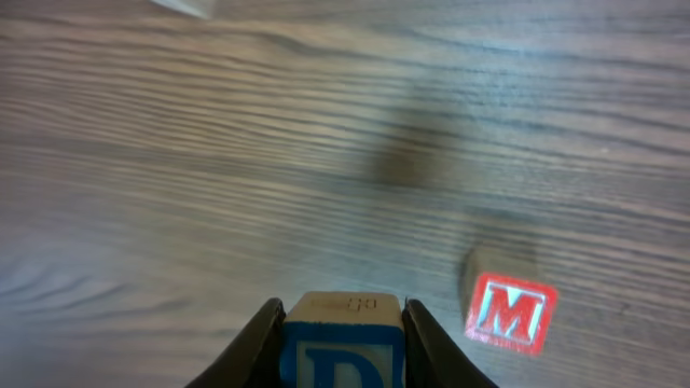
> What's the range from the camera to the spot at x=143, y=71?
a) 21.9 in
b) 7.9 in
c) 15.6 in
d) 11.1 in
b) 7.9 in
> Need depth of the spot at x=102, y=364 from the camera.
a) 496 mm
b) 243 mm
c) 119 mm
b) 243 mm
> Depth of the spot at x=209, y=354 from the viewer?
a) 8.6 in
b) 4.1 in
a) 8.6 in
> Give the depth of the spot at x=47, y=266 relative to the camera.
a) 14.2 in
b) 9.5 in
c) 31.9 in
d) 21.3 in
b) 9.5 in
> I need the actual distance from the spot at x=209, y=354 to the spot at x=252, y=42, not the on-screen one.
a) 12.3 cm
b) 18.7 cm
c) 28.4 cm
b) 18.7 cm
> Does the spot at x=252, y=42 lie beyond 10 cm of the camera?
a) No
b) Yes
b) Yes
